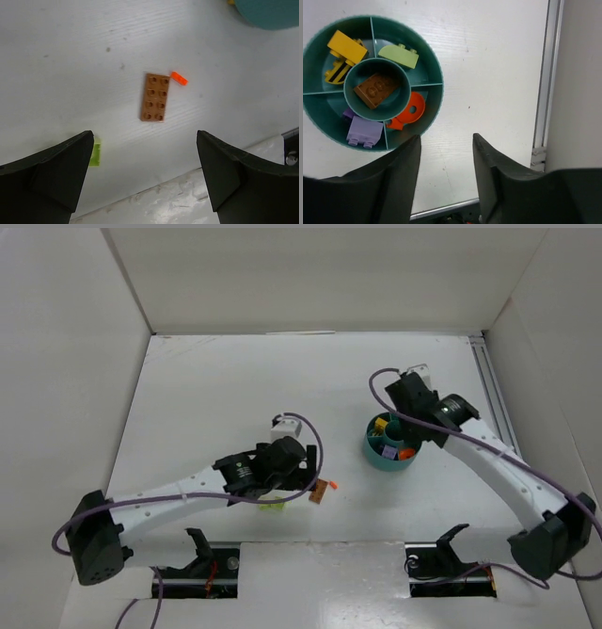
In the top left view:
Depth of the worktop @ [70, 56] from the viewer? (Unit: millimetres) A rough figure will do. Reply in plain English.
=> From the viewpoint of this photo, the worktop @ [70, 56] is 213 mm away.
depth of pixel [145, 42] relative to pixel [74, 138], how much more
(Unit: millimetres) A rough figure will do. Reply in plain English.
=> The extra depth of pixel [145, 42] over pixel [74, 138] is 110 mm.
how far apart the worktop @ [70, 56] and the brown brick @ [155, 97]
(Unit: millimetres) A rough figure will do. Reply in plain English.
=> The actual distance between the worktop @ [70, 56] and the brown brick @ [155, 97] is close to 114 mm.
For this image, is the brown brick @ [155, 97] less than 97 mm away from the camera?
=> No
